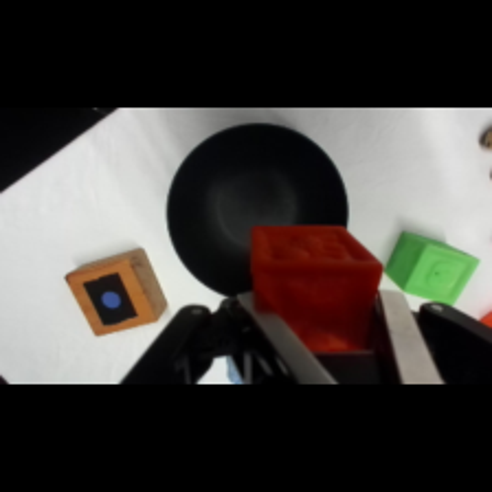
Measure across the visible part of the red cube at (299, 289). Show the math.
True size ≈ 5.0 cm
Endpoints: (253, 289), (376, 289)
Size in the image = 376 − 253 = 123 px
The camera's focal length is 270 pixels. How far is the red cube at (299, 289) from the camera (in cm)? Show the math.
Distance = focal length × true size / size in the image = 270 × 5.0 / 123 = 11.0 cm
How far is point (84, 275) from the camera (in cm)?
31.3
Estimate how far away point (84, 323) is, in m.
0.375
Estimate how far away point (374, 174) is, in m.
0.295
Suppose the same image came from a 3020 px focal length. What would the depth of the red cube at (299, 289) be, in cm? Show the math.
Distance = focal length × true size / size in the image = 3020 × 5.0 / 123 = 122.8 cm
